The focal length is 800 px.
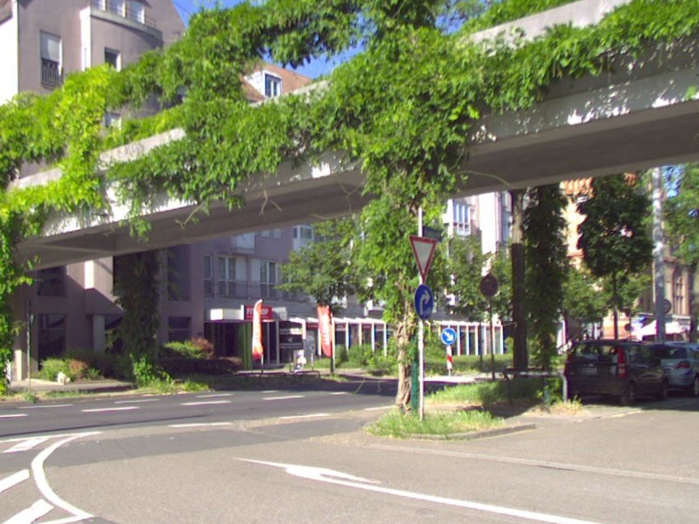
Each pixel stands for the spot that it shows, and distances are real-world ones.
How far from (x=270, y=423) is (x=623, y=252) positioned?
1515cm

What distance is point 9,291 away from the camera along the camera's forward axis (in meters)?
22.2

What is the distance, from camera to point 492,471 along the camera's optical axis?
9591 mm

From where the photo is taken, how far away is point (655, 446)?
39.9 feet

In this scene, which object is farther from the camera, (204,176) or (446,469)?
(204,176)

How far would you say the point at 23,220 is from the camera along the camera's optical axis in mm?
22118

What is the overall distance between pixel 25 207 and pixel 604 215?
691 inches

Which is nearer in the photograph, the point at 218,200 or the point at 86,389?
the point at 218,200

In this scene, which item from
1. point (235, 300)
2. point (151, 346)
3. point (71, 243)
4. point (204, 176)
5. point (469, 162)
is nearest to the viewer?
point (469, 162)

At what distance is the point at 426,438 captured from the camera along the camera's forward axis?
12415 millimetres

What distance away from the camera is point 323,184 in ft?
54.1

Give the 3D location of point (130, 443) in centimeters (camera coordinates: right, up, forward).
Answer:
(-324, -261, 1137)

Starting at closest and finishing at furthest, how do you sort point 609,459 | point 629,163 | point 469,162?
point 609,459 < point 469,162 < point 629,163

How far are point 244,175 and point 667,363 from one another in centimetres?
1294

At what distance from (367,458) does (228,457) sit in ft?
6.10

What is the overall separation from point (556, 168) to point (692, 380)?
8.59 meters

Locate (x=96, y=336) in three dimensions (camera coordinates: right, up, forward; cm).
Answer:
(-1113, -314, 3374)

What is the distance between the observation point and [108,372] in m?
30.6

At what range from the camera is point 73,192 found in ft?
64.9

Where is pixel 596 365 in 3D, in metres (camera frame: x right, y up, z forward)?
(5.69, -2.40, 19.61)

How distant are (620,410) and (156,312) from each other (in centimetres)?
1514

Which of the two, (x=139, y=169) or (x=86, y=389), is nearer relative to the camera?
(x=139, y=169)

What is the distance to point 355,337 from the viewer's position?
1965 inches
